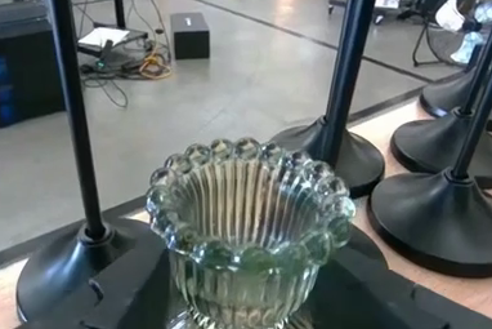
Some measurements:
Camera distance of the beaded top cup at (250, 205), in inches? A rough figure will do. Roughly 5 in.
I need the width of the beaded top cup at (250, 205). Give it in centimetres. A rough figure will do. Roughly 4 cm.
